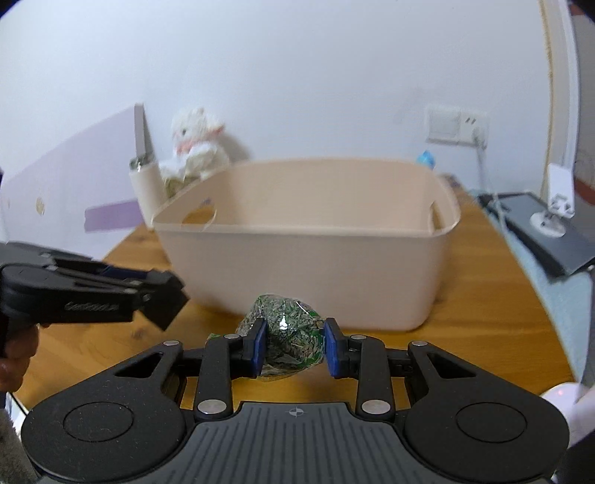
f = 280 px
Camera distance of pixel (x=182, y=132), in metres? Close to 0.585 metres.
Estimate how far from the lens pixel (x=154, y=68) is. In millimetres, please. Somewhere near 575 millimetres.
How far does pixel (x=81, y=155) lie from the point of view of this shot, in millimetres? Roughly 706 millimetres from the viewpoint.
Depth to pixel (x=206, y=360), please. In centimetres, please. That's 7.8 centimetres.
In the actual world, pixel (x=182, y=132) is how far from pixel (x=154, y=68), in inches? Roughly 10.6 inches.
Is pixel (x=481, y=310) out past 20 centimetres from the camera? yes
